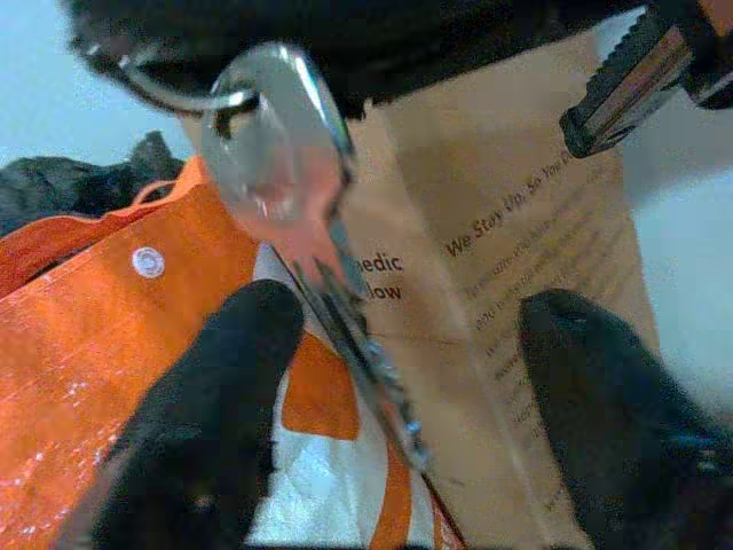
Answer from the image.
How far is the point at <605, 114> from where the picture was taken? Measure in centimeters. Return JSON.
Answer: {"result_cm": 10.5}
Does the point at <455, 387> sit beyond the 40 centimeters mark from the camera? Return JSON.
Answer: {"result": false}
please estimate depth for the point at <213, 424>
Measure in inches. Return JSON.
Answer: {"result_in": 2.4}
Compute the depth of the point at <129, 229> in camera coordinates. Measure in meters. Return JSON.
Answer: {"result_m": 0.165}
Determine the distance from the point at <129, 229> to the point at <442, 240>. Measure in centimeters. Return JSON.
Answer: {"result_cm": 11.4}
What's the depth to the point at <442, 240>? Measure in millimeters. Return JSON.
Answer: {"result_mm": 180}
